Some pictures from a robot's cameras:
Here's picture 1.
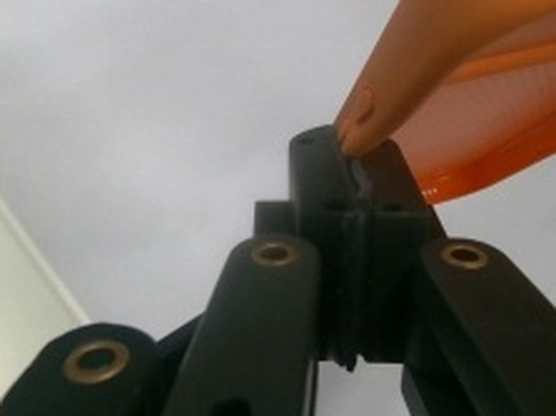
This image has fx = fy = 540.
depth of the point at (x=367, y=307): 9.1cm
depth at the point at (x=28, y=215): 25.4cm
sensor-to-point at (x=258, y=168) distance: 29.1cm
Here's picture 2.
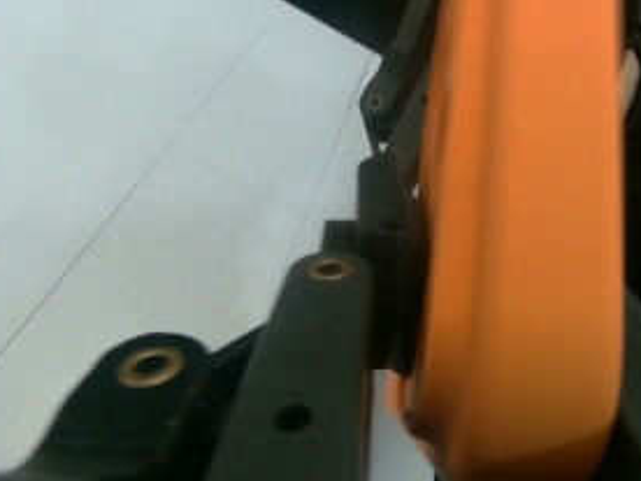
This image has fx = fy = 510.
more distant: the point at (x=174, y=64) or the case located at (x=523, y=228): the point at (x=174, y=64)
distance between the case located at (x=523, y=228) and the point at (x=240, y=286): 22.8cm
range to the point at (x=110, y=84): 32.6cm
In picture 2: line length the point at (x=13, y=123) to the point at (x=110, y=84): 6.4cm
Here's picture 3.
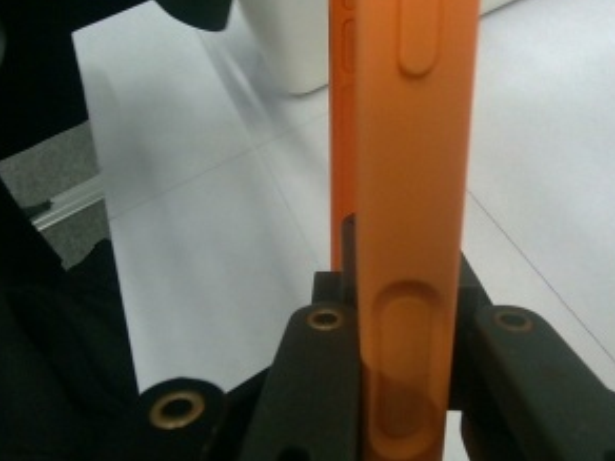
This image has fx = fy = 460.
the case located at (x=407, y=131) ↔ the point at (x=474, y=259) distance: 18.6cm
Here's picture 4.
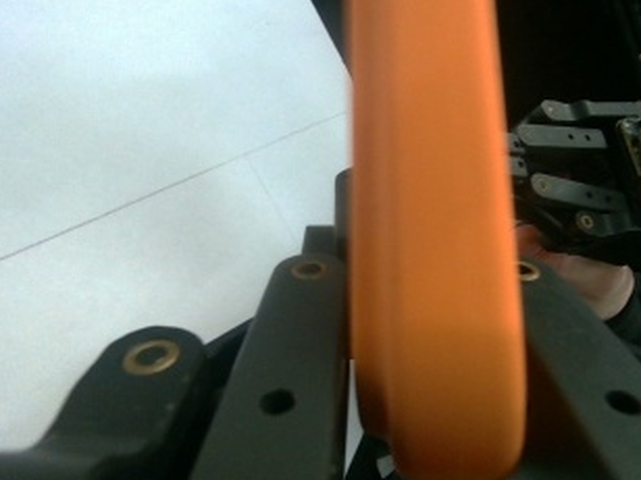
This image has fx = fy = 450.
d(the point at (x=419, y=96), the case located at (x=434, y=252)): 2.3cm
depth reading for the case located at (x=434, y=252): 6.0cm
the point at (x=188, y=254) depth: 24.5cm
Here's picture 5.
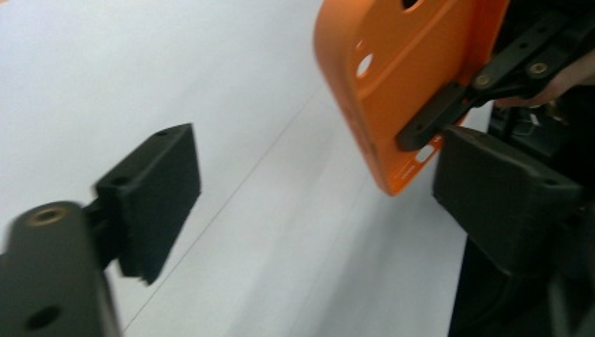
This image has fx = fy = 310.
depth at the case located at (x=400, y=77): 11.7cm
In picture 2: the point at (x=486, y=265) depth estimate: 5.9cm
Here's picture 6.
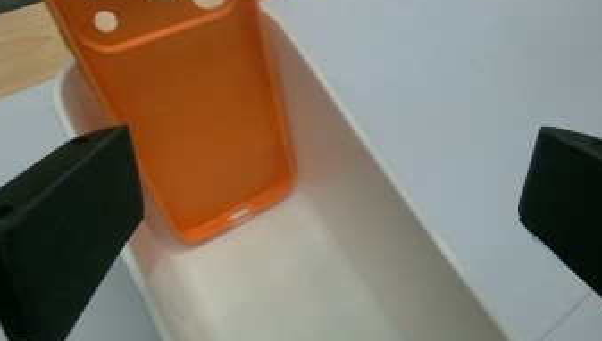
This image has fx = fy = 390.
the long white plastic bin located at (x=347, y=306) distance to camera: 21.1cm
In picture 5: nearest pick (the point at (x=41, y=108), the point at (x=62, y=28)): the point at (x=41, y=108)
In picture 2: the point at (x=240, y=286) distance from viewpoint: 27.5cm
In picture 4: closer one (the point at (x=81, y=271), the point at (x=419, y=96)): the point at (x=419, y=96)
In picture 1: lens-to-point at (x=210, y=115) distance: 29.4cm
